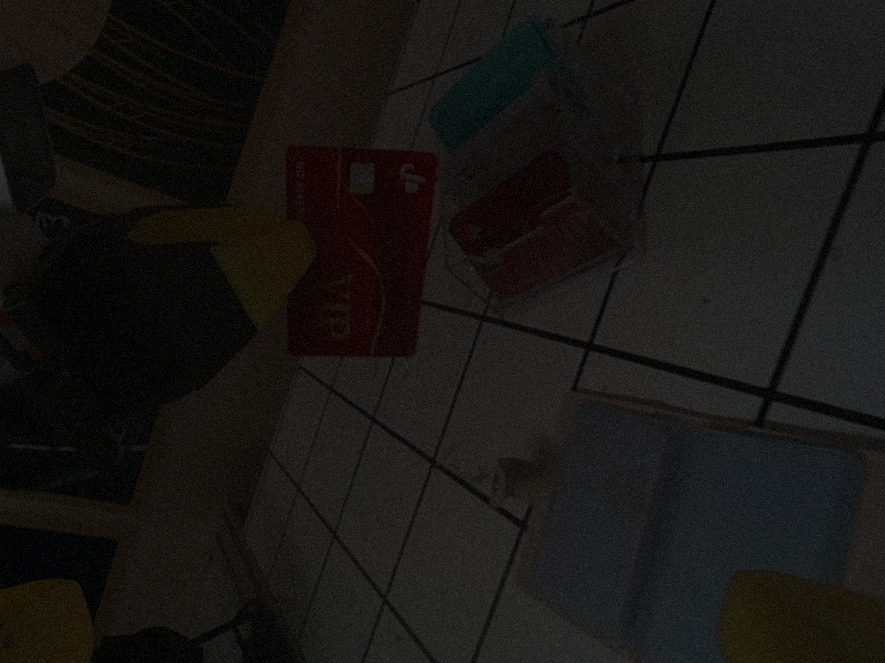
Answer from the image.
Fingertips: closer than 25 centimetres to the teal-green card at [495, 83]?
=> No.
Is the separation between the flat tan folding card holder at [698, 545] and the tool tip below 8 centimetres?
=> No.
